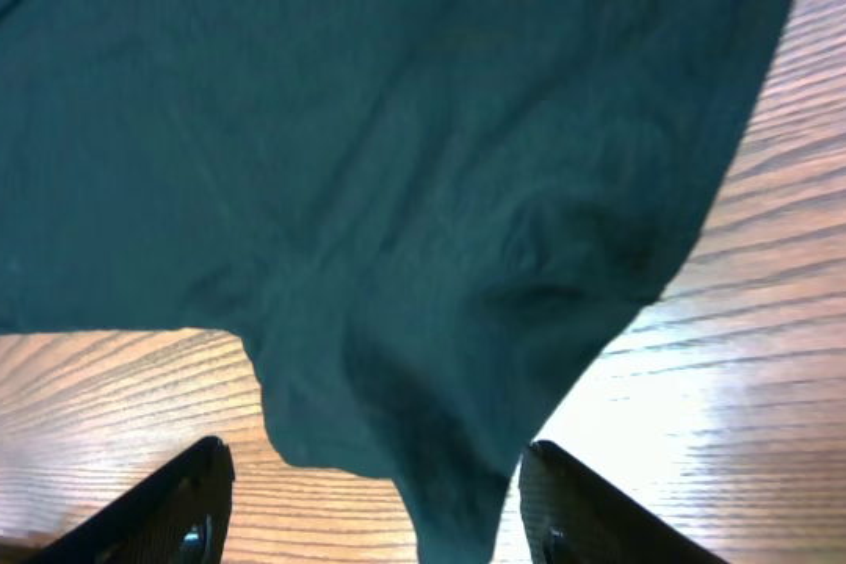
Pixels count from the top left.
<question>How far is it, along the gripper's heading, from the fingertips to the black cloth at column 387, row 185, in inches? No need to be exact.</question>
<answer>Close to 5 inches.</answer>
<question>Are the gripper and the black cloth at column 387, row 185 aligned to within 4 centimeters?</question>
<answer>Yes</answer>
